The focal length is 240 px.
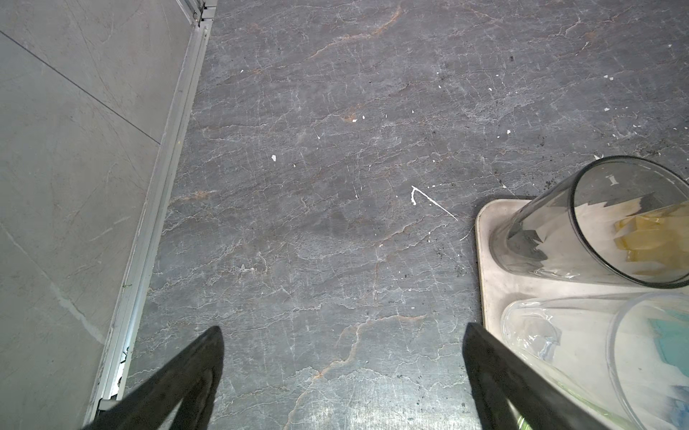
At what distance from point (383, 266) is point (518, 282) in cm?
15.4

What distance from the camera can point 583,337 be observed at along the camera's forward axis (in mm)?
160

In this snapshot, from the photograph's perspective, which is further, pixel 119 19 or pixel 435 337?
pixel 119 19

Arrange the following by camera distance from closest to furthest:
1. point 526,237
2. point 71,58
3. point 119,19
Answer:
point 526,237
point 71,58
point 119,19

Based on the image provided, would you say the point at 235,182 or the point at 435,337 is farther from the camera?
the point at 235,182

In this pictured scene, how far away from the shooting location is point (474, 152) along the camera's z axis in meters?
0.330

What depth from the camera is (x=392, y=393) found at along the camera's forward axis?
26.0 cm

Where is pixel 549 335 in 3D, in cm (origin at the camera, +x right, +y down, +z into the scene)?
(16.9, 10.1, 19.9)

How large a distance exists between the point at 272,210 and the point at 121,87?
295mm

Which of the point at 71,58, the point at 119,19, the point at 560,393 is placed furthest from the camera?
the point at 119,19

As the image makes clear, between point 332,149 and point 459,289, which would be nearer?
point 459,289

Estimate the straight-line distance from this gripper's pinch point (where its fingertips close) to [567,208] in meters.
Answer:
0.173

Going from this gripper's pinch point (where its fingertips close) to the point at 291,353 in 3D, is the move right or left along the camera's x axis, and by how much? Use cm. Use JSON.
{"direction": "left", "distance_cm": 6.0}

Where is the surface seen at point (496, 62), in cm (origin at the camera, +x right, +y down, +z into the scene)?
(23.2, -20.3, 36.9)

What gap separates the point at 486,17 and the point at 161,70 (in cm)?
56.7

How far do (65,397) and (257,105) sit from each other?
0.433 meters

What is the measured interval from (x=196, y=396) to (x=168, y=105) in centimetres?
51.4

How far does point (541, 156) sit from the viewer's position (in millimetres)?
321

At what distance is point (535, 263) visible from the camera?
21.7cm

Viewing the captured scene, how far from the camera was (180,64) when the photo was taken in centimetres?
47.4

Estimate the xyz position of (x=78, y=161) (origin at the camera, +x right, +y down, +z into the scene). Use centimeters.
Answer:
(-34.3, -5.1, 31.0)

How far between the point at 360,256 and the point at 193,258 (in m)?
0.223

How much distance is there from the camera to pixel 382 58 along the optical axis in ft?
1.275

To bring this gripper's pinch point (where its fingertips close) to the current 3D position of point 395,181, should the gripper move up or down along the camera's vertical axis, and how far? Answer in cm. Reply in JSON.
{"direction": "up", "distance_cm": 7.9}

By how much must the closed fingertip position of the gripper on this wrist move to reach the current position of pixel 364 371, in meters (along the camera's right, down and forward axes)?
(0.023, 0.124, 0.174)

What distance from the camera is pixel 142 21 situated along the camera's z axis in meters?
0.395

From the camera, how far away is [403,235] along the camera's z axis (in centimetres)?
30.7
